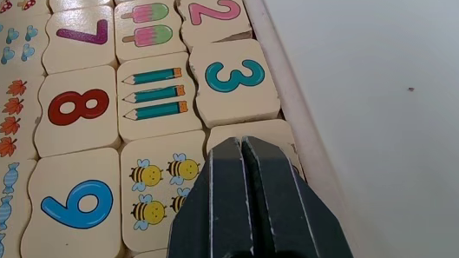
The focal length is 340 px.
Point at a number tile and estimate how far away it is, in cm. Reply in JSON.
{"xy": [213, 14], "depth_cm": 14.1}
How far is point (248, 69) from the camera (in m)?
0.12
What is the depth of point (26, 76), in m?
0.13
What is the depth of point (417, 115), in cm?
11.5
